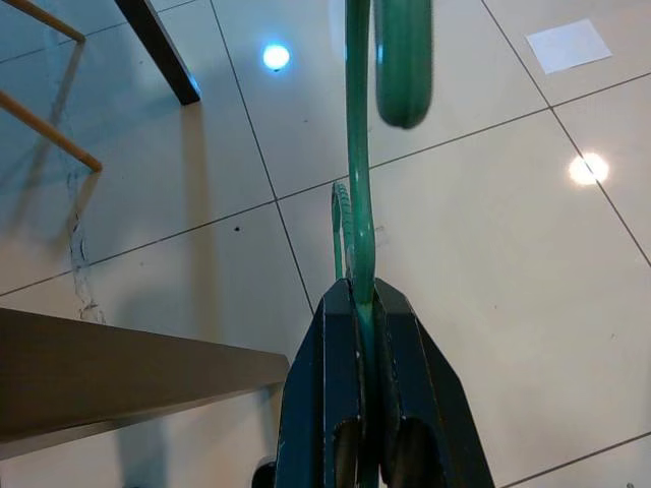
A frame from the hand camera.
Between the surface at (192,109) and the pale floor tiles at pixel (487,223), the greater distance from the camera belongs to the surface at (192,109).
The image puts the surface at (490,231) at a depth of 729 mm.
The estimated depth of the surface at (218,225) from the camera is 798 mm.
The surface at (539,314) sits 667 mm from the camera.
